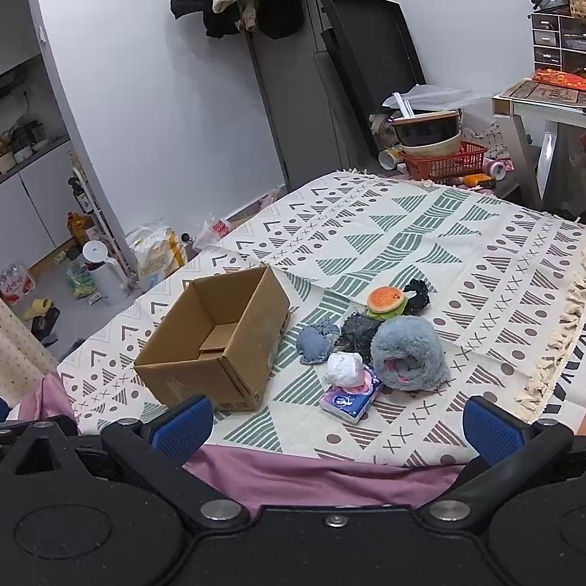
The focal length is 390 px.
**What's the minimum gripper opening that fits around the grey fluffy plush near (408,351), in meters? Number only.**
0.08

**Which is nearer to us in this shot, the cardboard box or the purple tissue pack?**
purple tissue pack

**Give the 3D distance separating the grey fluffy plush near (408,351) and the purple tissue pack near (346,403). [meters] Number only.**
0.09

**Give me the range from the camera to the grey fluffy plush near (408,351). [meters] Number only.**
0.42

